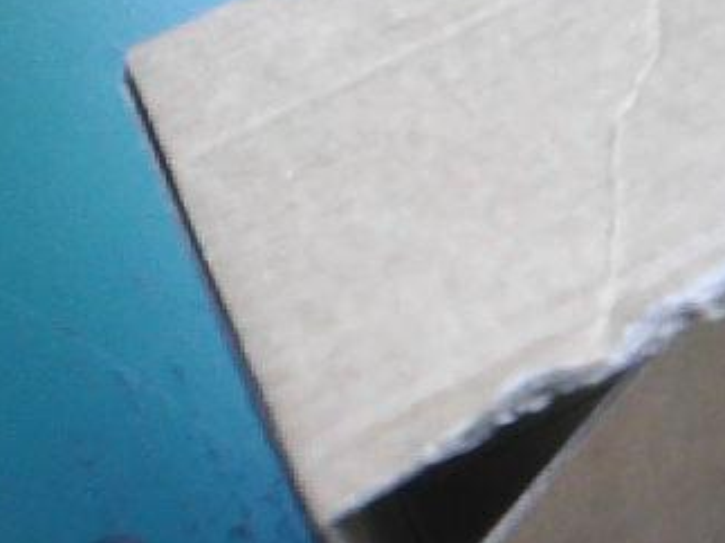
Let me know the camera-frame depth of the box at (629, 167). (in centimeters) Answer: 13.4 cm.
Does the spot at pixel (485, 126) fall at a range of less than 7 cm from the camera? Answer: Nope.
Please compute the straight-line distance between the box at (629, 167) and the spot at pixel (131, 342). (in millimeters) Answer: 241 mm.
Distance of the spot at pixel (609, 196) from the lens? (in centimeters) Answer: 13.2 cm.
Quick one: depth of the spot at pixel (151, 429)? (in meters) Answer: 0.341 m.
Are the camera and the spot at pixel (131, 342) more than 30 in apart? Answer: Nope.
